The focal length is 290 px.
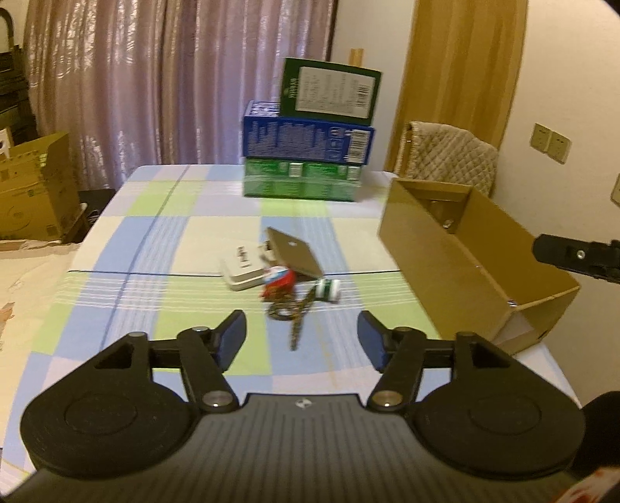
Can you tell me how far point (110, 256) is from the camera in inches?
16.70

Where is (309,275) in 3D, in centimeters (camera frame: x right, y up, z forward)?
(0.7, -4.4, 43.7)

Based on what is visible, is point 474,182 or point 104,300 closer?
point 104,300

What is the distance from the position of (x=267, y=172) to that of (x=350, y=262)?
26.9 centimetres

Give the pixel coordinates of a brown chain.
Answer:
(291,313)

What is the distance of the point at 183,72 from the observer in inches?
47.32

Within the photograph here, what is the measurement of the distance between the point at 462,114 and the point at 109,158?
1795 mm

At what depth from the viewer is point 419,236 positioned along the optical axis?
1.402 ft

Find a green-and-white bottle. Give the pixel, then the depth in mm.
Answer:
(328, 289), 405 mm

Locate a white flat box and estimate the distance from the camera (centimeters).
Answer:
(241, 267), 41.5 centimeters

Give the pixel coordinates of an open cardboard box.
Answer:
[471,259]

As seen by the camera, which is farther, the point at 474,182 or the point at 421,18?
the point at 474,182

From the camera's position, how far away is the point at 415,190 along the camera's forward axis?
1.712ft

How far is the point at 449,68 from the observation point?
27.48 inches

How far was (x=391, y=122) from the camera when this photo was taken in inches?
32.32

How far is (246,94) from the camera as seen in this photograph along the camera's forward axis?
4.467 ft

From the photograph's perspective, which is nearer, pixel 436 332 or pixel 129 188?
pixel 436 332

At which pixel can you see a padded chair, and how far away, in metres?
(452, 155), 0.824 metres

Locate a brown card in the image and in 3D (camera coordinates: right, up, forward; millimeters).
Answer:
(293, 252), at (-16, -10, 453)

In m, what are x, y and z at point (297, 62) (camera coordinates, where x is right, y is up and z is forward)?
(-0.014, 0.352, 0.477)

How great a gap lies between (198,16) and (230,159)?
2.780ft

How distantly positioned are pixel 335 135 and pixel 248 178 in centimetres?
21.0

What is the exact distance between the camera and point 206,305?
0.382 m
